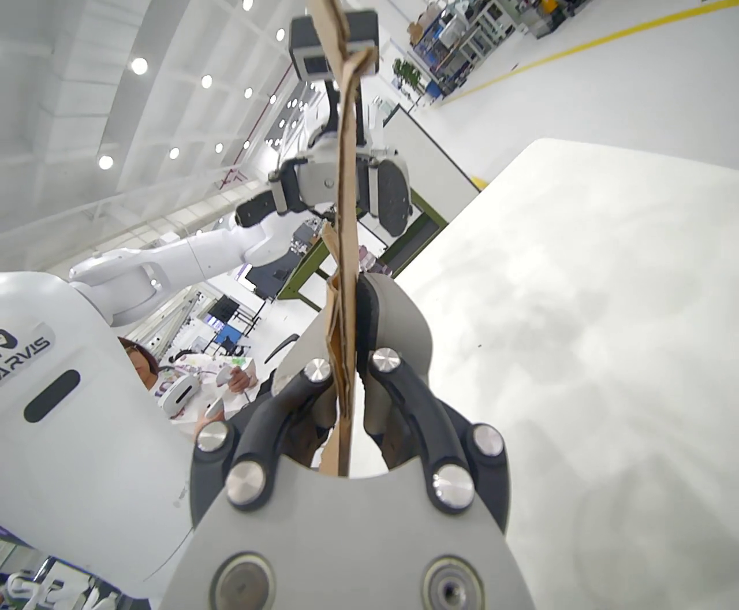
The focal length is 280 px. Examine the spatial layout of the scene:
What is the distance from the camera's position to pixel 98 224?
4.796 m

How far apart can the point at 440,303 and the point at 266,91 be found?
7.764 meters

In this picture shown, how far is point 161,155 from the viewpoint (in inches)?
201.93

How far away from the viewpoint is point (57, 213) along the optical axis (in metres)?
3.982

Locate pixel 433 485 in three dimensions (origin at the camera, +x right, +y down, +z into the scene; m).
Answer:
(0.016, 0.041, 0.057)

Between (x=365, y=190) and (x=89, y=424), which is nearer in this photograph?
(x=365, y=190)

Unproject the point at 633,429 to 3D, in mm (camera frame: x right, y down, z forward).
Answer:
(207, 105, 190)

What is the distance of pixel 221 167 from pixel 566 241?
25.746 feet

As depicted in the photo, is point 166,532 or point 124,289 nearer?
point 166,532

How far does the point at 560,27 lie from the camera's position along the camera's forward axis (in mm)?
2293

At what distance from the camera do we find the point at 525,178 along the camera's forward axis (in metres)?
0.498

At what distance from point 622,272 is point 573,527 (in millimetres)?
236

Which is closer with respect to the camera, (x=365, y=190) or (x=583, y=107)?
(x=365, y=190)

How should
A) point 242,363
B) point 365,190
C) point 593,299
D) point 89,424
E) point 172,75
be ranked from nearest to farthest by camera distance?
point 365,190, point 593,299, point 89,424, point 242,363, point 172,75

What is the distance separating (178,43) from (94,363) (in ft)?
18.658

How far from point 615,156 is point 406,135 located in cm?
138.4

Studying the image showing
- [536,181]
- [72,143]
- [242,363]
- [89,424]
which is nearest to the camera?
[89,424]

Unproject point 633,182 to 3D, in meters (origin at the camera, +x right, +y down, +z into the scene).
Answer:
(0.330, -0.131, 0.305)

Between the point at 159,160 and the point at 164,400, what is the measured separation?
6123mm

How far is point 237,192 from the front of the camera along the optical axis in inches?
265.89

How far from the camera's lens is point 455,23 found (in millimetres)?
3353

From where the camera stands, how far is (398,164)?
207 millimetres

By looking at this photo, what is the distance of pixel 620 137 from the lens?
43.08 inches
